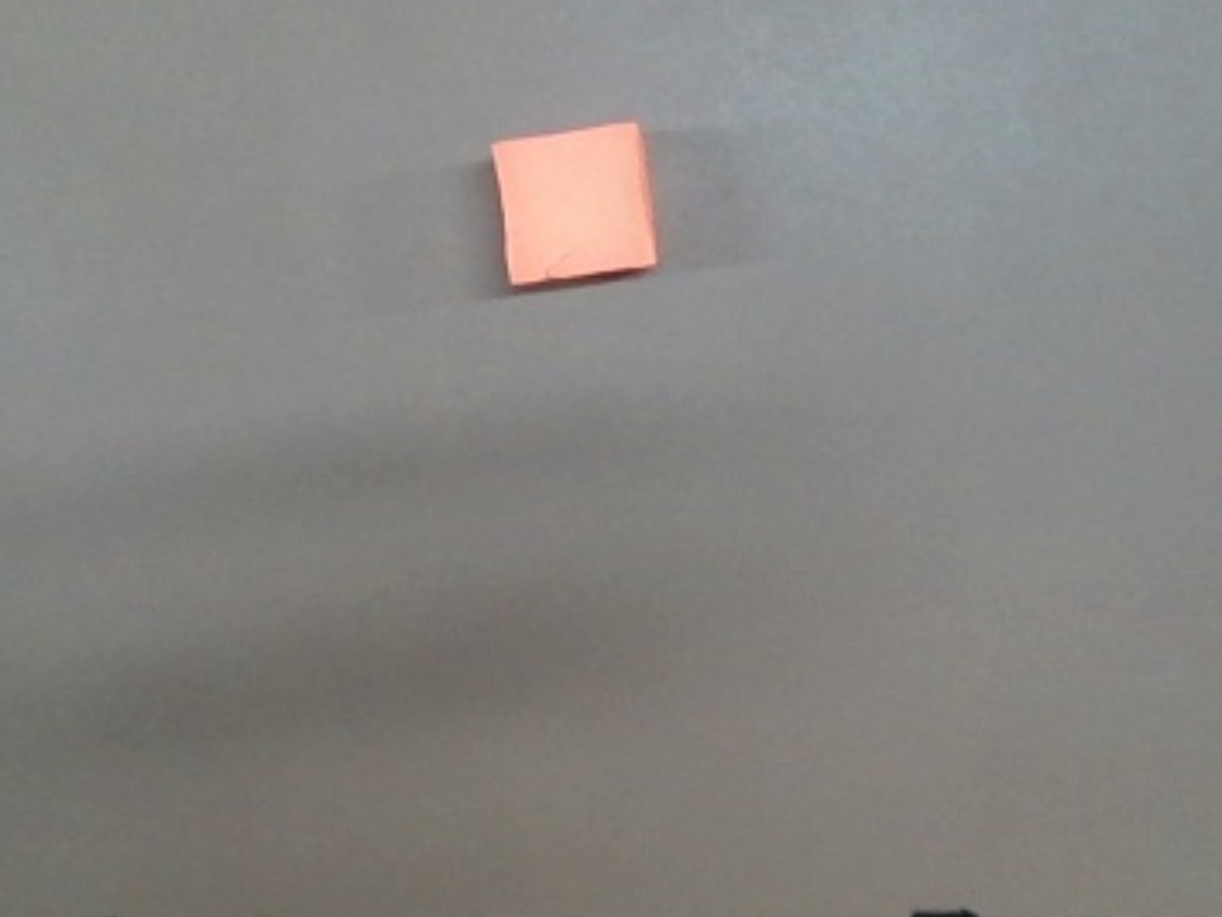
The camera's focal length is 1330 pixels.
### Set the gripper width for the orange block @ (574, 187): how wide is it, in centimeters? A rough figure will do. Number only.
6

